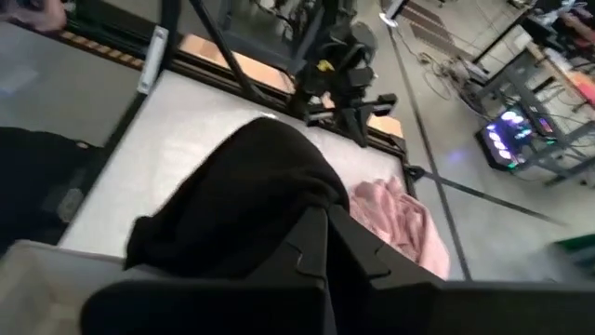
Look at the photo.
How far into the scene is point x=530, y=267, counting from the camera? approximately 235.7 cm
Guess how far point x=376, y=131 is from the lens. approximately 96.6 cm
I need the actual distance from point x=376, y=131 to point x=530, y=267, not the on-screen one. approximately 229.2 cm
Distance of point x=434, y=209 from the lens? approximately 230.9 cm
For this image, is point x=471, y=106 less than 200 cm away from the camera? no
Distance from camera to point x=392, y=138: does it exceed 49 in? no
